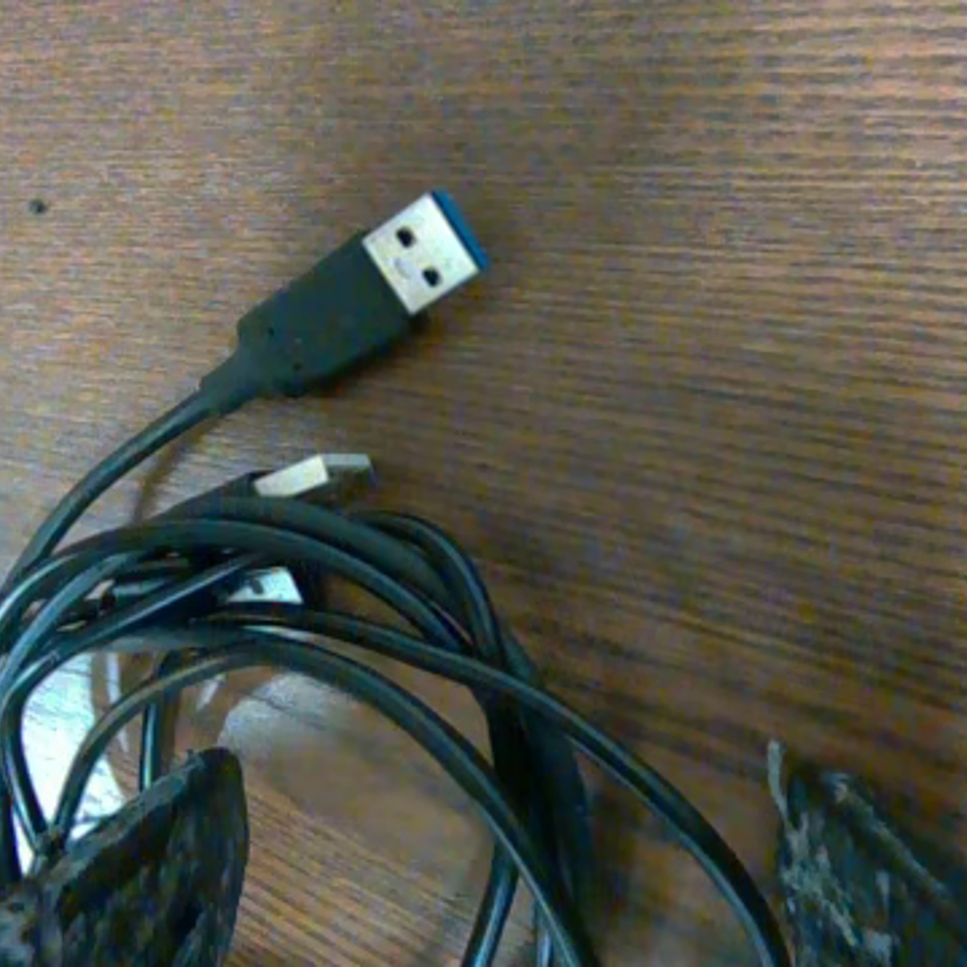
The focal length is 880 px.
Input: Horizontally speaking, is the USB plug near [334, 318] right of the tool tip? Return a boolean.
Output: false
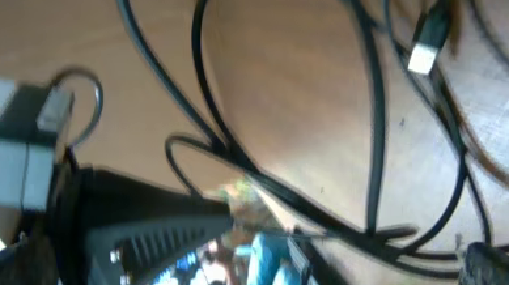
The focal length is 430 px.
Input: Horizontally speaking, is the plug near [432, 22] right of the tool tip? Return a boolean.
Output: true
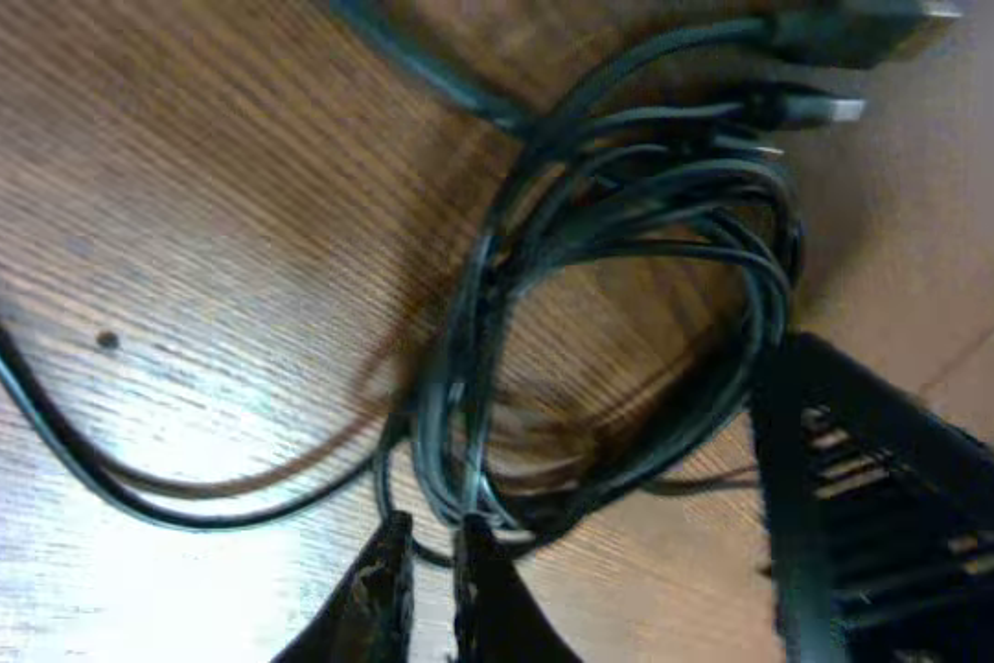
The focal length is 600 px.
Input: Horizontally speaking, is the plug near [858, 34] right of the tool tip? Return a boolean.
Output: true
